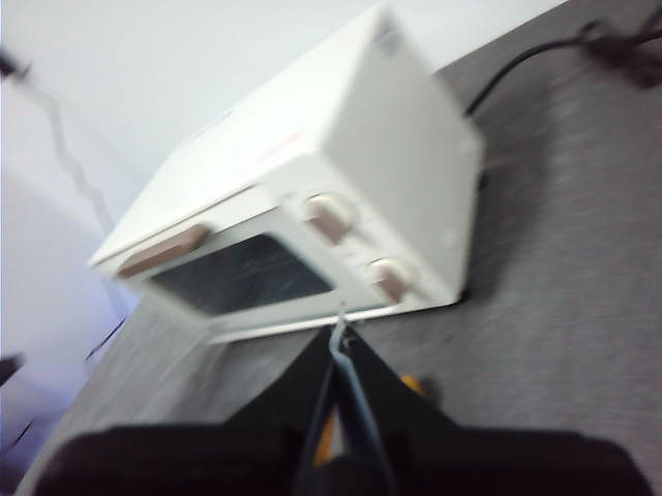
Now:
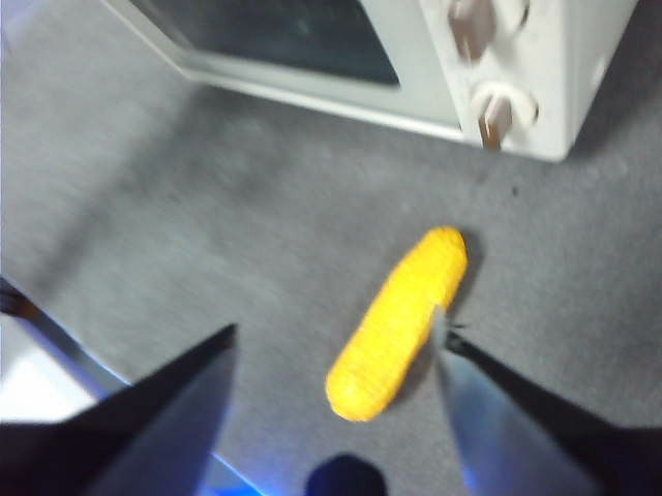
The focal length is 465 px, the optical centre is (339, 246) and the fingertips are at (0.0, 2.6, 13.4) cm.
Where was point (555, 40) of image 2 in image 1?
[381, 219]
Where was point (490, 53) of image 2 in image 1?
[356, 240]
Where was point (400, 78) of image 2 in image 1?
[335, 283]
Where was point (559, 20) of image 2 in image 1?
[371, 205]
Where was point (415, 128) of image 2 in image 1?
[362, 317]
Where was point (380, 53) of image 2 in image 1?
[312, 270]
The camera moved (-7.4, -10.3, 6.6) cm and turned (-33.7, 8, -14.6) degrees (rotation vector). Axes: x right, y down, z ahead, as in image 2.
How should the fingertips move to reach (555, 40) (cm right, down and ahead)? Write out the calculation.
Same point in image 1: (381, 219)
Lens distortion: small
With the camera's turn undone = (381, 219) rotated by (33.7, -8, 14.6) degrees = (365, -94)
Shift in x = 365 - 555 = -190 px
Pixels from centre = 365 - 339 = 26 px
Depth = (focal length * move right - pixels from centre * move ahead) / shift = (465 * (-7.4) - 26 * 6.6) / (-190) = (-3441 - 171.6) / (-190) = -3612.6 / (-190) = 19.0 cm
Right of the camera = (x - centre x) * depth / focal length = (555 - 339) * 19.0 / 465 = 8.8 cm
Down from the camera = (y - centre y) * depth / focal length = (40 - 246) * 19.0 / 465 = -8.4 cm
Offset = (right, down, depth) - fingertips = (8.8, -8.4, 19.0) - (0.0, 2.6, 13.4) = (8.8, -11.0, 5.6) cm
Between the fingers? no
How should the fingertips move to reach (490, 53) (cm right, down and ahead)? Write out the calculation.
Same point in image 1: (356, 240)
Lens distortion: small
With the camera's turn undone = (356, 240) rotated by (33.7, -8, 14.6) degrees = (328, -74)
Shift in x = 328 - 490 = -162 px
Pixels from centre = 328 - 339 = -11 px
Depth = (focal length * move right - pixels from centre * move ahead) / shift = (465 * (-7.4) - (-11) * 6.6) / (-162) = (-3441 - (-72.6)) / (-162) = -3368.4 / (-162) = 20.8 cm
Right of the camera = (x - centre x) * depth / focal length = (490 - 339) * 20.8 / 465 = 6.8 cm
Down from the camera = (y - centre y) * depth / focal length = (53 - 246) * 20.8 / 465 = -8.6 cm
Offset = (right, down, depth) - fingertips = (6.8, -8.6, 20.8) - (0.0, 2.6, 13.4) = (6.8, -11.2, 7.4) cm
Between the fingers? no
